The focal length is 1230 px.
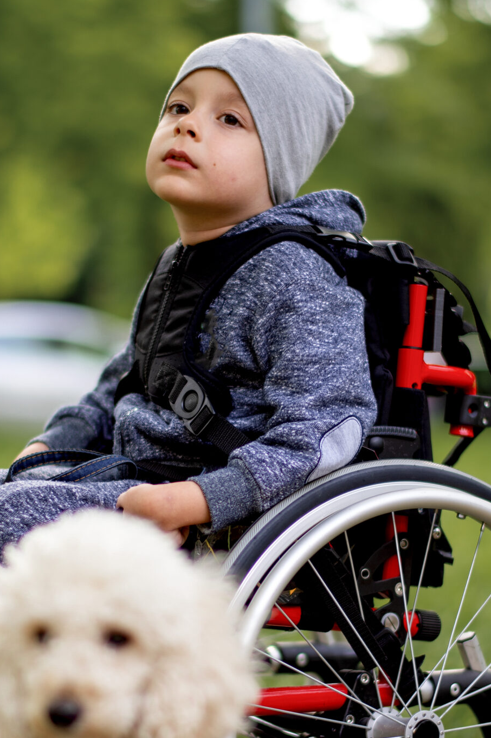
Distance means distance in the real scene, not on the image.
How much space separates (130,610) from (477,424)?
4.26 feet

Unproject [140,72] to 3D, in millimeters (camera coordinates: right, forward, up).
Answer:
(-1072, 12758, 3012)

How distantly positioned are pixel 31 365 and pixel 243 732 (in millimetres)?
13763

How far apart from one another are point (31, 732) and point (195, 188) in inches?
49.5

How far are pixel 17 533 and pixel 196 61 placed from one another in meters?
1.05

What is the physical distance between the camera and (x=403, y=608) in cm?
245

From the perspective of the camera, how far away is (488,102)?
14.5m

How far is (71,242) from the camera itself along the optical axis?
878 inches

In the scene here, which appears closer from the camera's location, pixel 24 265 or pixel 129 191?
pixel 129 191

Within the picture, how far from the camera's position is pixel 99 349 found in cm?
1643

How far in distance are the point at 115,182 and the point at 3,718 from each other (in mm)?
13653

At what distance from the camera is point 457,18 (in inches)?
557

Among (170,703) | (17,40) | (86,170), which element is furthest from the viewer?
(86,170)

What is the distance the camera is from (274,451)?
2.21 meters

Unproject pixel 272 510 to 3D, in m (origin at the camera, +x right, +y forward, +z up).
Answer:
(0.05, 2.21, -0.26)

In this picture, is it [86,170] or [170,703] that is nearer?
[170,703]

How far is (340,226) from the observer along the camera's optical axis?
262cm

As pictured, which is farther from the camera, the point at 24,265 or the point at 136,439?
the point at 24,265

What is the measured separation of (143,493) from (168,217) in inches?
627

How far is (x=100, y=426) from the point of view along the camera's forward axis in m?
2.77

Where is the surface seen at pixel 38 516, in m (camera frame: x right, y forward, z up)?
(-0.36, 2.09, -0.25)

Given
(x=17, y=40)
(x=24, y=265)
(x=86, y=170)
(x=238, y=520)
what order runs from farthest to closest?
(x=24, y=265) → (x=86, y=170) → (x=17, y=40) → (x=238, y=520)

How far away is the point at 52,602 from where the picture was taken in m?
1.54
